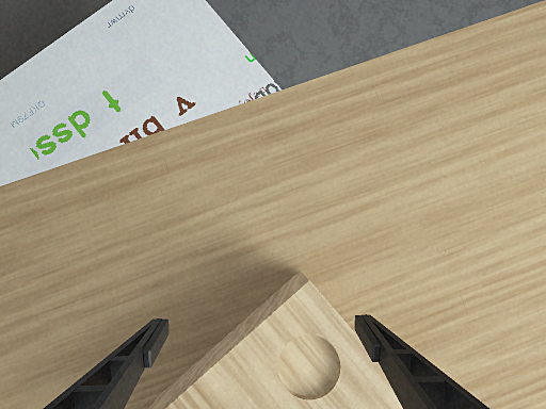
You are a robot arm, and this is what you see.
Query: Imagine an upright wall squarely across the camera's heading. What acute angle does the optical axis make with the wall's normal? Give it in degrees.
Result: 84 degrees
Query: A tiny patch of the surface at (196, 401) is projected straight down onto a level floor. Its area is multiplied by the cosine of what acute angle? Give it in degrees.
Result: 0 degrees
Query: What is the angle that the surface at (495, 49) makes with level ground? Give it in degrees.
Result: 0 degrees
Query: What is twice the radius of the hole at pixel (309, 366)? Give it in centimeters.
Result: 3.6 cm
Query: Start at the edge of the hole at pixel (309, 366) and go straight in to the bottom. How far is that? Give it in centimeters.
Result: 0.5 cm
